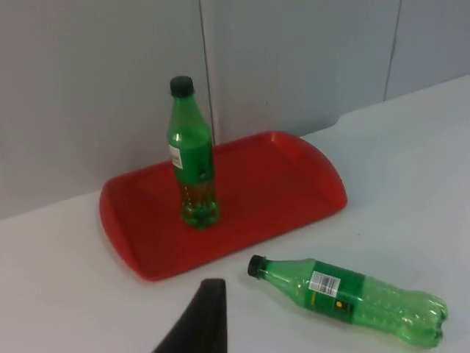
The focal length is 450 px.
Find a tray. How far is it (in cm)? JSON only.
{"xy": [278, 184], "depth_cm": 77.7}
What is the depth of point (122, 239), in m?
0.66
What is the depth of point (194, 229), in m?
0.70
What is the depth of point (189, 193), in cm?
65.9
